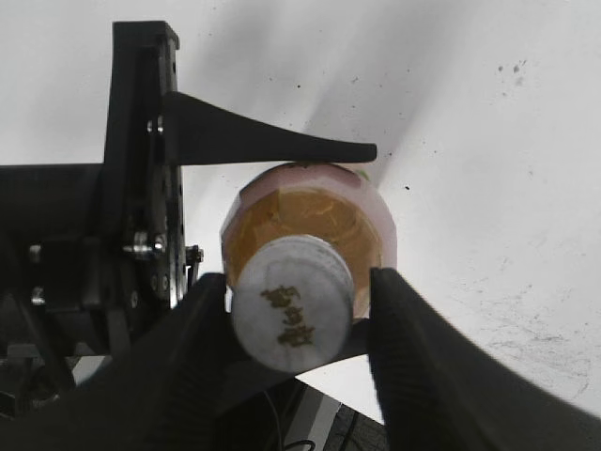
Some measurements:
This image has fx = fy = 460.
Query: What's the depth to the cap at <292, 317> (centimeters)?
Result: From the viewpoint of this photo, the cap at <292, 317> is 10.8 cm away.
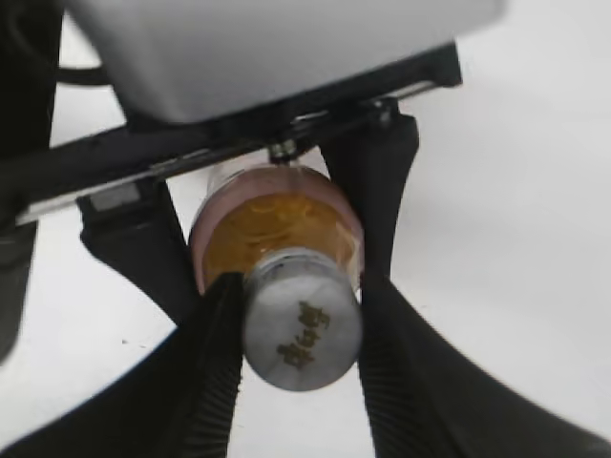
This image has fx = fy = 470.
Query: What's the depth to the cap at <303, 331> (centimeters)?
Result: From the viewpoint of this photo, the cap at <303, 331> is 10.2 cm away.
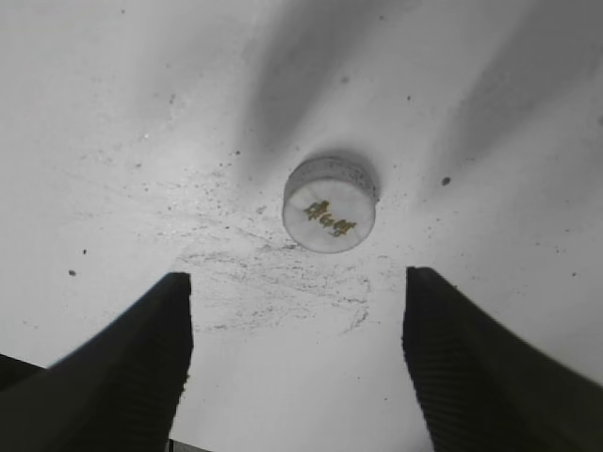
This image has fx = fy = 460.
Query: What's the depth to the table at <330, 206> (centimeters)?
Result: From the viewpoint of this photo, the table at <330, 206> is 13.6 cm away.
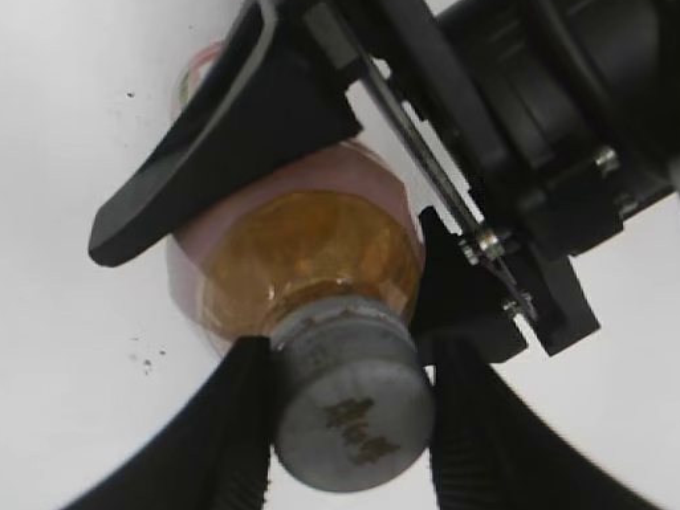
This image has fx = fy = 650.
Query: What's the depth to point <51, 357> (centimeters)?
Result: From the viewpoint of this photo, point <51, 357> is 33.5 cm away.
